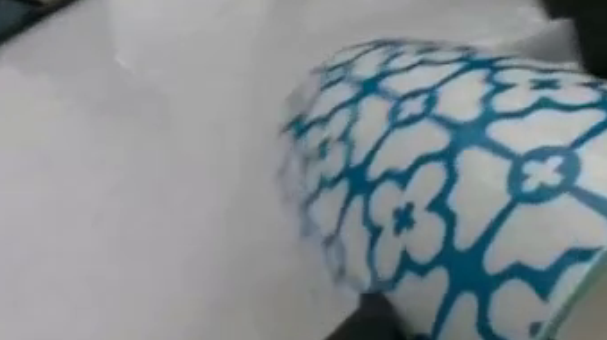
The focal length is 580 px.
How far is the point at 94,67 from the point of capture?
356 mm

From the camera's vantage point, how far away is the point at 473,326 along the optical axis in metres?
0.07

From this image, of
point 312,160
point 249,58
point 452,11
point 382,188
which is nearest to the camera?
point 382,188

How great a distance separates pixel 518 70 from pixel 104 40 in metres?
0.32

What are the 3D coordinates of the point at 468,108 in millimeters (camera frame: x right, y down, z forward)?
(28, -10, 95)

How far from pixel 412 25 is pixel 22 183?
0.29 metres

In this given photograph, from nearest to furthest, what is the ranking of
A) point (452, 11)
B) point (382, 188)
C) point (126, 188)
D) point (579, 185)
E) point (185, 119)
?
point (579, 185) → point (382, 188) → point (126, 188) → point (185, 119) → point (452, 11)

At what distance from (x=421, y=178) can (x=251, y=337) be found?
18.6cm

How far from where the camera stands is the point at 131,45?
1.225 feet

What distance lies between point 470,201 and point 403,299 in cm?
1.9

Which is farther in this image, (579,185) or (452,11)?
(452,11)

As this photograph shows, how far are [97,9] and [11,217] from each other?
16.4 cm

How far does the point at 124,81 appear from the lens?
353 mm

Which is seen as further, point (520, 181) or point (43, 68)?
point (43, 68)

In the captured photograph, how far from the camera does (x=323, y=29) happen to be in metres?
0.42

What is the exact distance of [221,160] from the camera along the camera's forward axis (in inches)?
12.77

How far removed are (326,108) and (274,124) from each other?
22.7cm

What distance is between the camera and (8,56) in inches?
13.73

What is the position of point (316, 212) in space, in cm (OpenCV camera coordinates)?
(0.3, 0.8, 11.5)

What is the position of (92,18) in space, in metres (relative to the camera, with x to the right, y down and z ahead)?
(-0.127, -0.091, 0.383)

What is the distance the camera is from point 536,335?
0.07 metres

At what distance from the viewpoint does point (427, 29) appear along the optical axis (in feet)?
1.46
